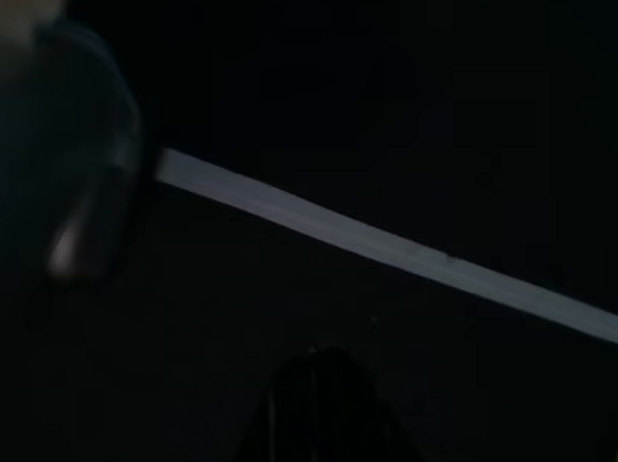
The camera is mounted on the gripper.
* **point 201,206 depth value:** 50.8 centimeters
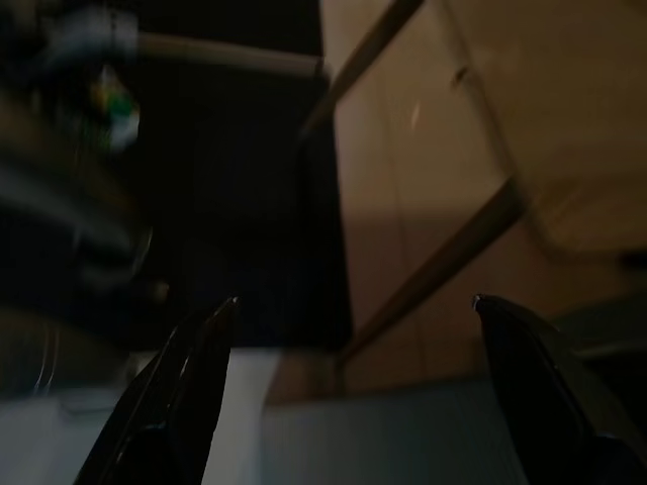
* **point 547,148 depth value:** 35.4 centimeters
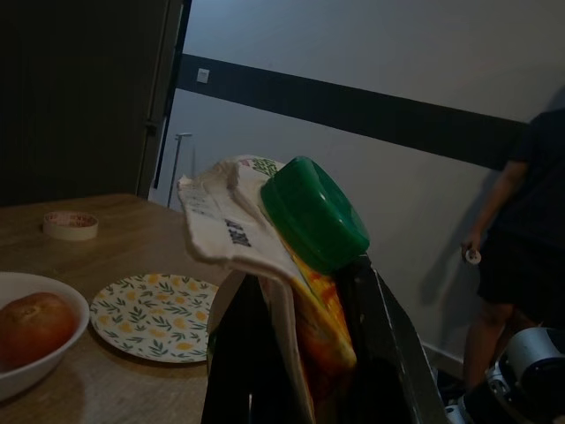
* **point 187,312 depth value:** 43.3 centimeters
